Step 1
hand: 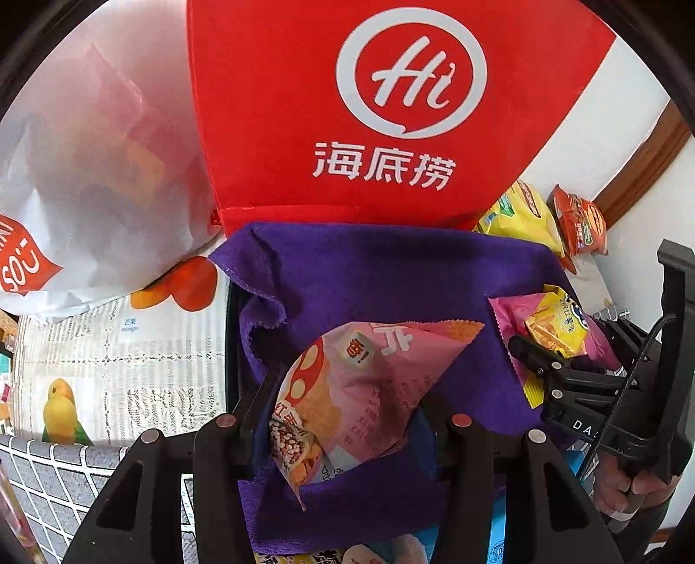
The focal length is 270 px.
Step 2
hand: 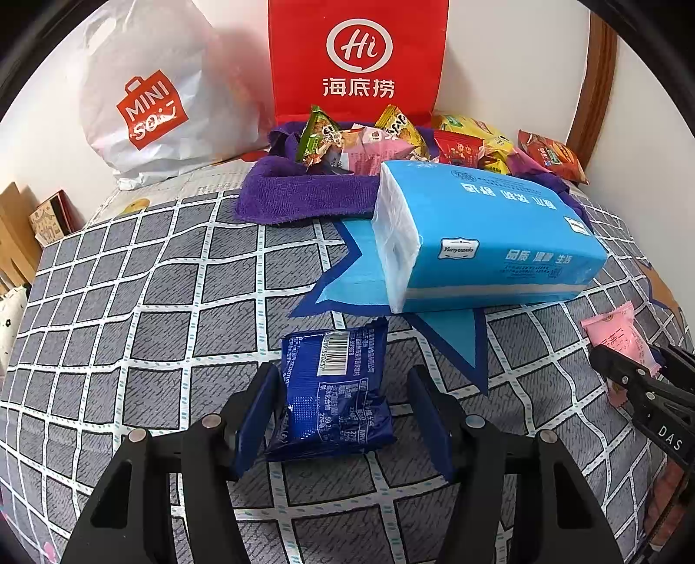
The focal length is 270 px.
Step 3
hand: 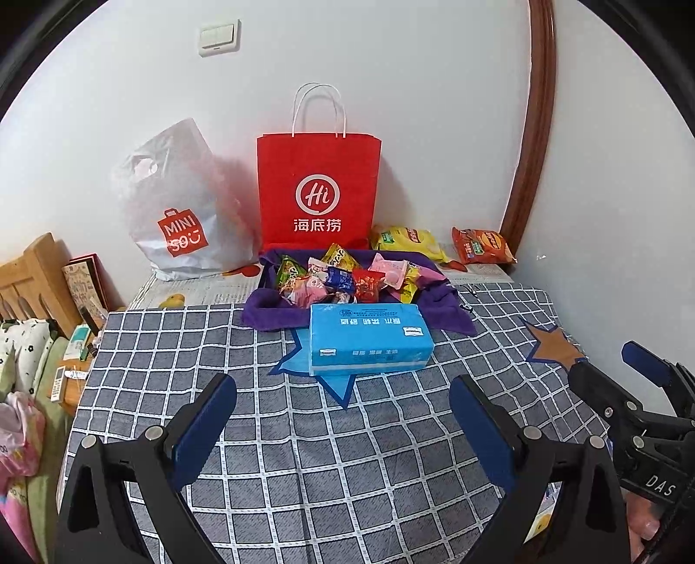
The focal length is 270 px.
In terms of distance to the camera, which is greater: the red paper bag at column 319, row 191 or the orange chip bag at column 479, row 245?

The orange chip bag.

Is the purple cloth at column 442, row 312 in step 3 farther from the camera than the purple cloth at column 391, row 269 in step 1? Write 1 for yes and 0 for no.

1

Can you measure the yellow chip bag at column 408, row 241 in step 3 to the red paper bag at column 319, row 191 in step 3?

24.4 centimetres.

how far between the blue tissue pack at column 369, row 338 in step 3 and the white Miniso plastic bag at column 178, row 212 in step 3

40.3 centimetres.

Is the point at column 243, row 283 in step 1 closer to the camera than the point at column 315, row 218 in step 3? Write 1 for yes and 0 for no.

1

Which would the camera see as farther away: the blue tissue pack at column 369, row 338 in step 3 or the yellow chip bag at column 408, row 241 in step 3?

The yellow chip bag.

